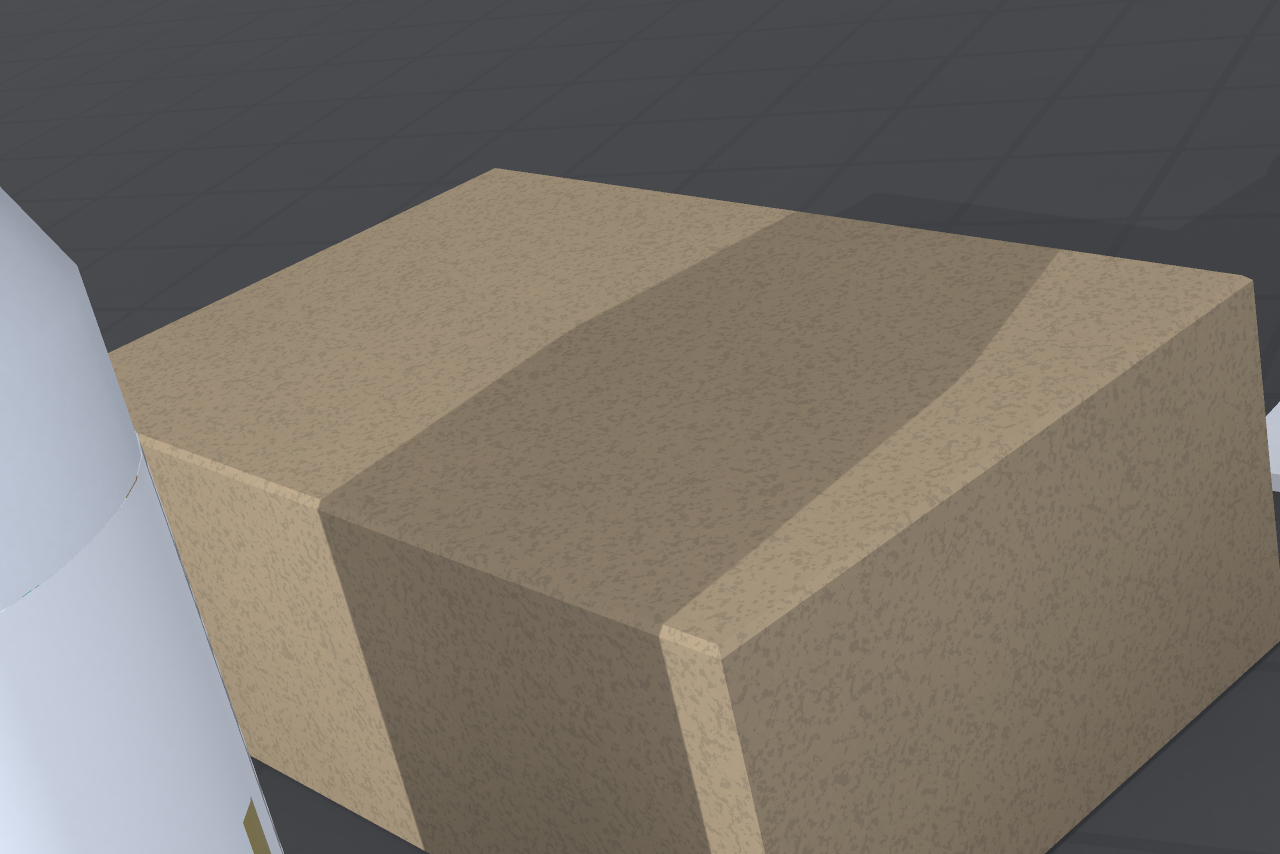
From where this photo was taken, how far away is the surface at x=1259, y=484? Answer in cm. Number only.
23.3
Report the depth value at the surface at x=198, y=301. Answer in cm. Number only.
44.0
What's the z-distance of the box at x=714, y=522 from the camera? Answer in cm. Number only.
19.8
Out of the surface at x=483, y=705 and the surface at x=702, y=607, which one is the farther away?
surface at x=483, y=705
